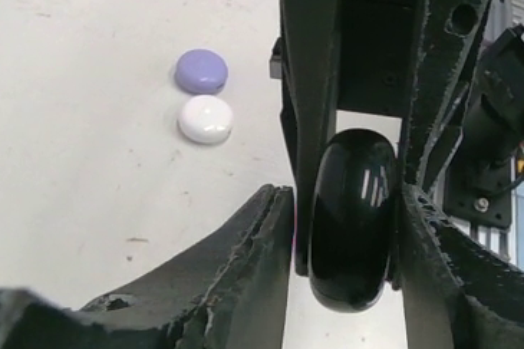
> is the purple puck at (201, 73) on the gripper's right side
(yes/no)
No.
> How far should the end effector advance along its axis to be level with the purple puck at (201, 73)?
300 millimeters.
